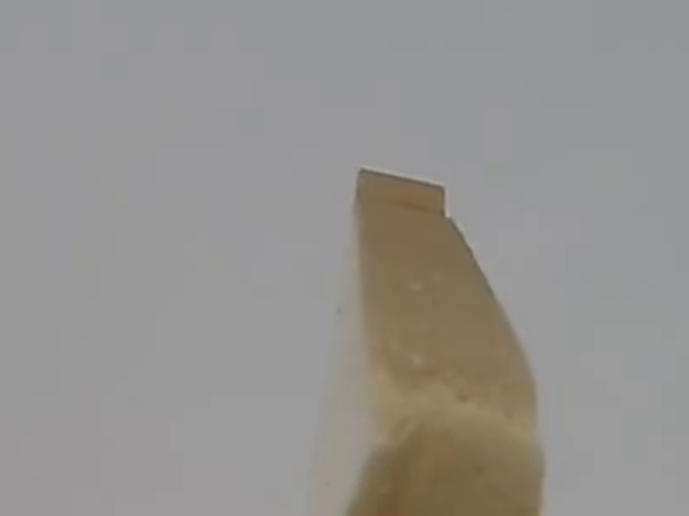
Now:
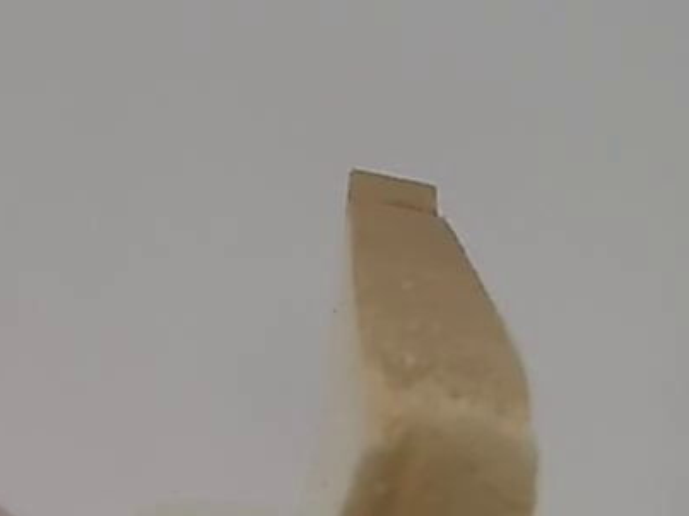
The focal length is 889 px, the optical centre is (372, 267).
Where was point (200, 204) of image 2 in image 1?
[78, 413]
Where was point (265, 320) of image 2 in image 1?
[154, 495]
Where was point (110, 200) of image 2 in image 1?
out of view
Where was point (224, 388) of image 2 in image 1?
out of view
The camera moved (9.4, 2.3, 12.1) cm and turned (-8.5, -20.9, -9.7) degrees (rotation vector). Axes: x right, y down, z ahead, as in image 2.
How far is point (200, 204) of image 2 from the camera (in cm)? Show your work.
Match in image 1: (78, 413)
Lens distortion: too large to triangulate
Depth by eye ≈ 40.9 cm
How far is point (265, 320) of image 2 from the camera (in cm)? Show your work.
Match in image 1: (154, 495)
Lens distortion: too large to triangulate
Depth by eye ≈ 39.0 cm
